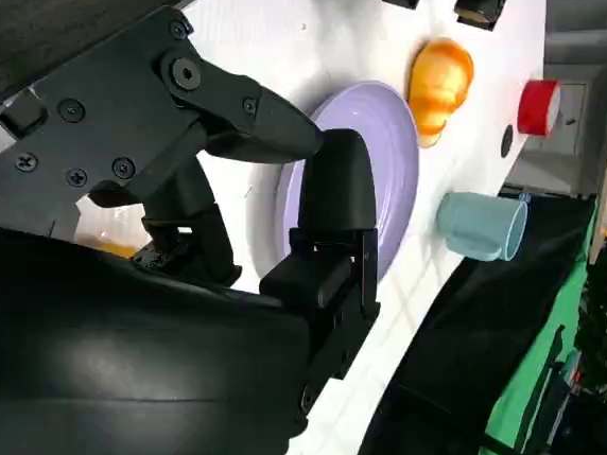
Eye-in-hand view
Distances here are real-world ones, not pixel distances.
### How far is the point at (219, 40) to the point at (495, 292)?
37.1 inches

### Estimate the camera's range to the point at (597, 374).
149.5 inches

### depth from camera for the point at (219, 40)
9.3 inches

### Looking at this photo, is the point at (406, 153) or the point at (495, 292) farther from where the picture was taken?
the point at (495, 292)

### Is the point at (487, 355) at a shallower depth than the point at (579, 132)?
yes

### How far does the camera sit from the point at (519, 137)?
29.3 inches

